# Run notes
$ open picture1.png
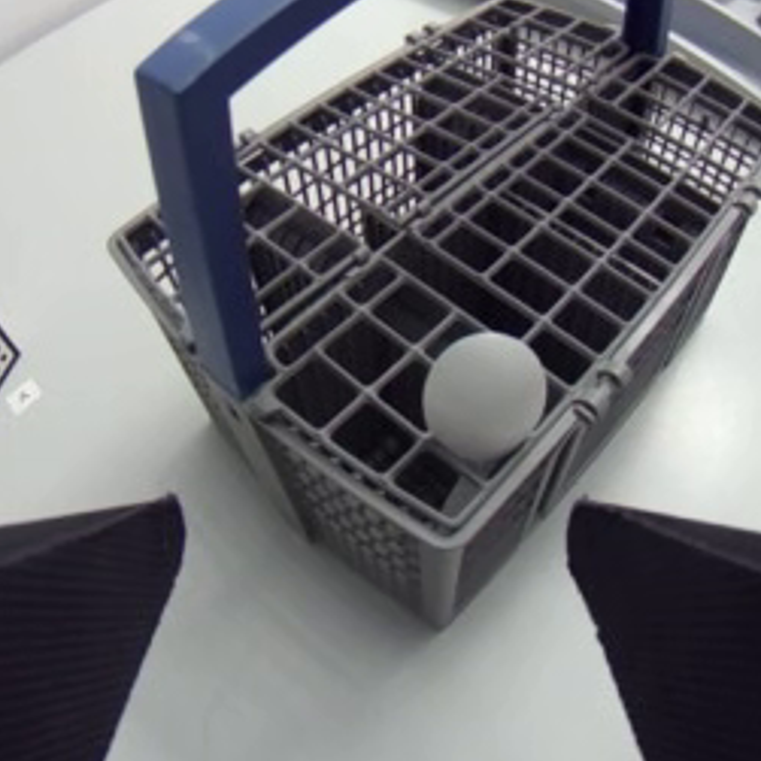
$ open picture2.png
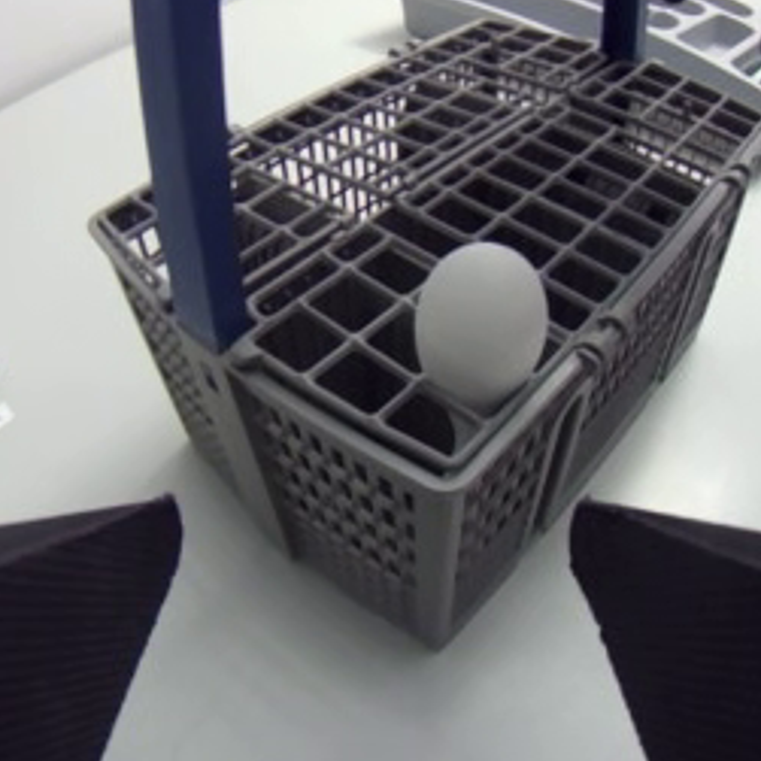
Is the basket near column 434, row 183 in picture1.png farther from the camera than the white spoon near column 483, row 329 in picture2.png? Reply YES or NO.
YES.
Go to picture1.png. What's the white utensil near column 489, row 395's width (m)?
0.029
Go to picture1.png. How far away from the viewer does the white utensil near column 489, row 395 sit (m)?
0.142
